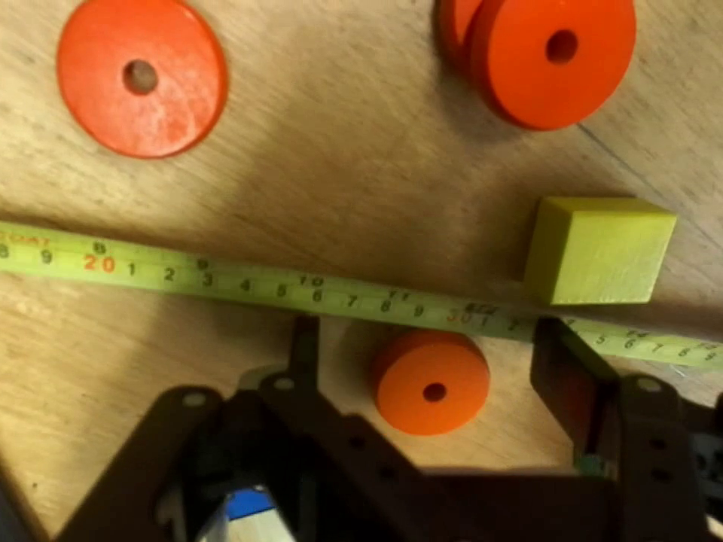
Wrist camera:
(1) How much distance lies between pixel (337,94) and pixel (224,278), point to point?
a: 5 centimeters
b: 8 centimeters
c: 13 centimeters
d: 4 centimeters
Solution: a: 5 centimeters
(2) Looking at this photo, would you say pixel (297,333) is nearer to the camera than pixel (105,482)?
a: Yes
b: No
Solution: b: No
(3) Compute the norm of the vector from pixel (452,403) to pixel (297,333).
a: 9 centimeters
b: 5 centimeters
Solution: b: 5 centimeters
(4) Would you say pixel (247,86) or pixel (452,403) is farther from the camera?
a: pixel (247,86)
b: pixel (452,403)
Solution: b: pixel (452,403)
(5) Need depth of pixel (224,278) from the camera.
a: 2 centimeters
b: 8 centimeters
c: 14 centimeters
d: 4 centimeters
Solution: c: 14 centimeters
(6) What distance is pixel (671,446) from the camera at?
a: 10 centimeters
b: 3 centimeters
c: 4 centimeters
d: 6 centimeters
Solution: a: 10 centimeters
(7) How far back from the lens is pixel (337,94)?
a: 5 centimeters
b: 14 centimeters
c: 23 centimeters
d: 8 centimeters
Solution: b: 14 centimeters
